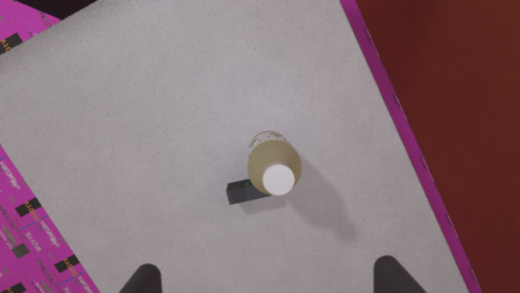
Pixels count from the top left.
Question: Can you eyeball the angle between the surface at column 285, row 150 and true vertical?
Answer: approx. 29°

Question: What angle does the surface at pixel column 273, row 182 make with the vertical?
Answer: approx. 90°

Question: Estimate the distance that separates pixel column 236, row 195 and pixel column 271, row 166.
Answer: approx. 14.4 centimetres

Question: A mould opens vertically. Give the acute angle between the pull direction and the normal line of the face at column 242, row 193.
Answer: approx. 0°

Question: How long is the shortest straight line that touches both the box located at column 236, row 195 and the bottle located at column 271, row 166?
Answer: approx. 0.5 centimetres

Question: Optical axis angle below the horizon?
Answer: approx. 81°

